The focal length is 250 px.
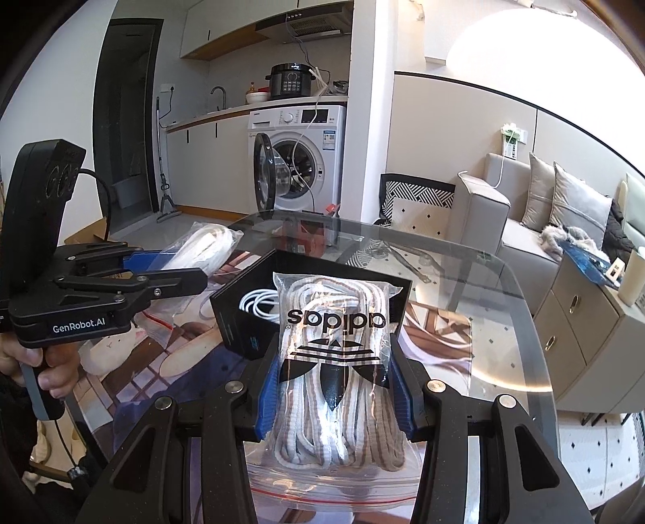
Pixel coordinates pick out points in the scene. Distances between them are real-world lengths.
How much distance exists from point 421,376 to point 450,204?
69.55 inches

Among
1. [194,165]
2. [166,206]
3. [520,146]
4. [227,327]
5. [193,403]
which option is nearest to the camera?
[193,403]

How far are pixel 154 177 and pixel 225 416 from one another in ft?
8.443

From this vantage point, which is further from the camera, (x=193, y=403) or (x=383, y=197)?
(x=383, y=197)

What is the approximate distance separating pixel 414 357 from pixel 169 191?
8.501 feet

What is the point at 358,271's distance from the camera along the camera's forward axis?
0.914 feet

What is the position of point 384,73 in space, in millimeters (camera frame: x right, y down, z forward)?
(291, -1205, 1053)

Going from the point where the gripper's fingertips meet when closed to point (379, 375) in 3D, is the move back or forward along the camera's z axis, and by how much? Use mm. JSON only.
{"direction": "back", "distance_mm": 35}

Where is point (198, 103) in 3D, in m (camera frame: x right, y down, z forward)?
(-1.410, -1.820, 1.786)

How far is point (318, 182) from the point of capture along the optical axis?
129.9 centimetres

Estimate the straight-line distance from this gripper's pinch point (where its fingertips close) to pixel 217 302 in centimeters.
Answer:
14.5

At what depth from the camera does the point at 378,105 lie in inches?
44.13

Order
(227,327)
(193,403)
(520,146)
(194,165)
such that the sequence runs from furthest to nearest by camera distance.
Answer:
(194,165) > (520,146) > (227,327) > (193,403)

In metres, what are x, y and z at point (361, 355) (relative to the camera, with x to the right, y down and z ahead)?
(0.011, 0.031, 0.099)

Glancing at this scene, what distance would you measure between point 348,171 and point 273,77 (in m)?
0.822

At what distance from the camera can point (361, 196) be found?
1.295m

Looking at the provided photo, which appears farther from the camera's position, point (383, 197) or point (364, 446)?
point (383, 197)

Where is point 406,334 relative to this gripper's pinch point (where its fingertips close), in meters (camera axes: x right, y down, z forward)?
(0.089, 0.032, 0.165)

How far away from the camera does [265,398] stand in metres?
0.075

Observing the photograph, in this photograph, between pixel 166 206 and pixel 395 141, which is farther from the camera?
pixel 166 206

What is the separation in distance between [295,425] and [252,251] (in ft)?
1.393

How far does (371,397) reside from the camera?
89 mm

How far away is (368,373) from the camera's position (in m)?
0.095

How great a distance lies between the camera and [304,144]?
1.203 metres

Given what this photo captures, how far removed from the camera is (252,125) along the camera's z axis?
1240 millimetres

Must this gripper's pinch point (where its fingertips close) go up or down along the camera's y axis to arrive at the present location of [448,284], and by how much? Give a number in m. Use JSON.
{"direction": "up", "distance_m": 0.027}

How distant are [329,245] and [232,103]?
89.70 inches
